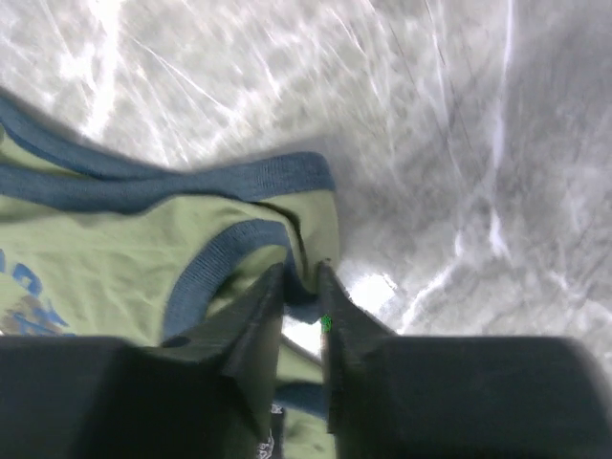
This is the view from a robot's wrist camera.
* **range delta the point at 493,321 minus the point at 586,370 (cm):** 13.8
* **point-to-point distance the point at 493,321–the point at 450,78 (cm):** 10.8
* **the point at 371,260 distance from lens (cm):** 17.4
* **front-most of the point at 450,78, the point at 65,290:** point at 450,78
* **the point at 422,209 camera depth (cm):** 16.3
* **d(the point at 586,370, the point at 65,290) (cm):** 22.4
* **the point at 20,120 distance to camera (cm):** 18.6
